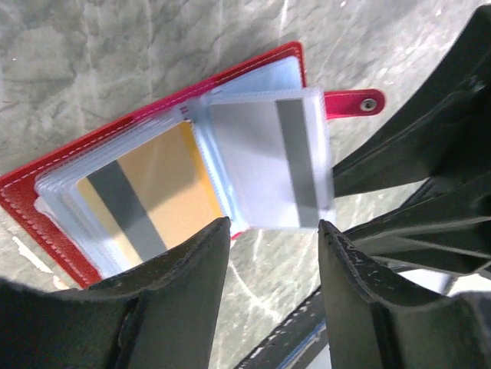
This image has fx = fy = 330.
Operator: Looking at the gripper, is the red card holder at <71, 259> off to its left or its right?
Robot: left
